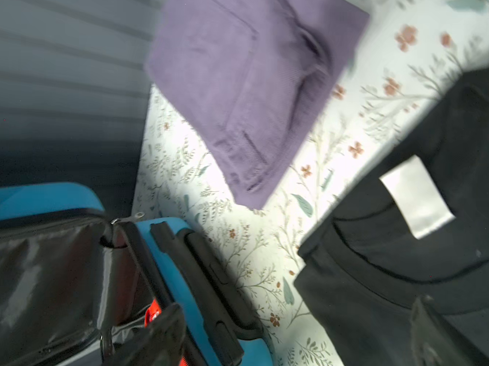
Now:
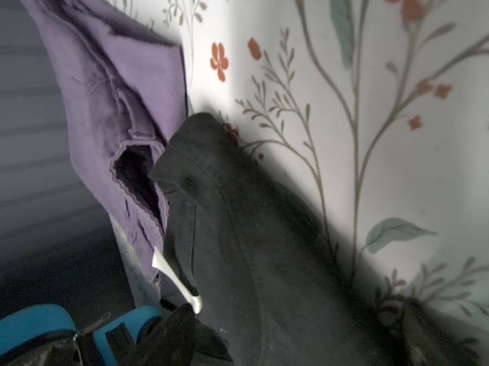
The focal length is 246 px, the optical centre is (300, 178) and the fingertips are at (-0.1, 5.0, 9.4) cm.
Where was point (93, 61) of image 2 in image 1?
out of view
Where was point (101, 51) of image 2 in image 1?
out of view
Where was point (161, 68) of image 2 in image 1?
[357, 25]
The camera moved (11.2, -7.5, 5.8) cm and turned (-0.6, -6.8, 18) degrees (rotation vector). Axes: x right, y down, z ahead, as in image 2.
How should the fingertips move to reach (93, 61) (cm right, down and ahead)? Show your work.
Match in image 1: out of view, so can't triangulate
Estimated depth: about 18.8 cm
Right of the camera: about -15.8 cm
Down from the camera: about -8.4 cm
Offset = (right, down, depth) - fingertips = (-15.8, -8.4, 18.8) - (-0.1, 5.0, 9.4) = (-15.7, -13.4, 9.4) cm
Is that point where the fingertips would close? no
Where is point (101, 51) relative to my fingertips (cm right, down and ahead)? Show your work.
Match in image 1: out of view, so can't triangulate
Estimated depth: about 19.9 cm
Right of the camera: about -16.1 cm
Down from the camera: about -9.7 cm
Offset = (right, down, depth) - fingertips = (-16.1, -9.7, 19.9) - (-0.1, 5.0, 9.4) = (-16.0, -14.7, 10.5) cm
Is that point where the fingertips would close? no
